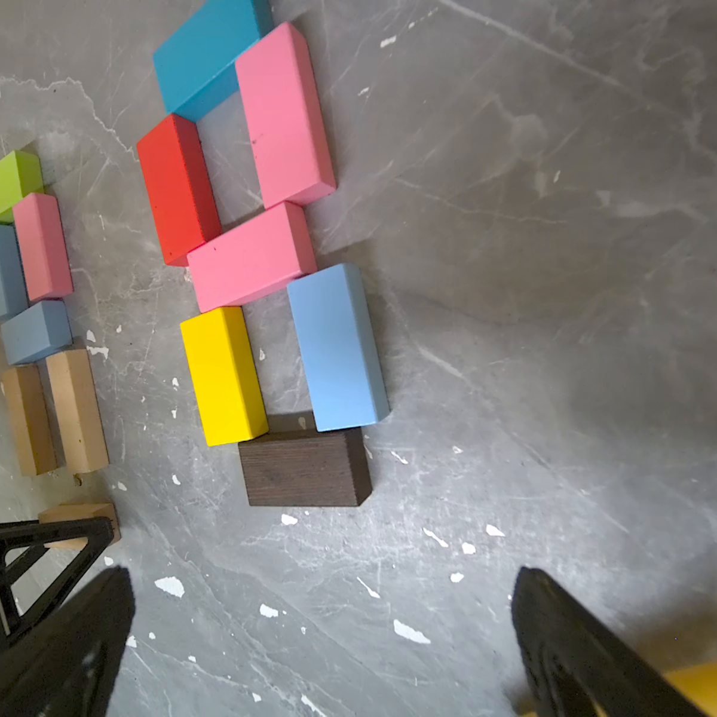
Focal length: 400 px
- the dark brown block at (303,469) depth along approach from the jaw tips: 7.6 cm
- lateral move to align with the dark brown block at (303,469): left: 0.5 cm
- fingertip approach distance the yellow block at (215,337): 11.3 cm
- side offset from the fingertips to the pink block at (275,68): left: 1.7 cm
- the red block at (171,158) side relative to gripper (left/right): left
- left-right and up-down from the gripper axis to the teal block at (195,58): left: 5.4 cm and up: 12.0 cm
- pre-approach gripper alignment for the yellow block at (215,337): left: 4.8 cm and up: 1.1 cm
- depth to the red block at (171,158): 19.3 cm
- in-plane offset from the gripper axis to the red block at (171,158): left: 6.9 cm and up: 8.2 cm
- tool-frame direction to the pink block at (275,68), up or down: up
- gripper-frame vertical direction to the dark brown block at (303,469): down
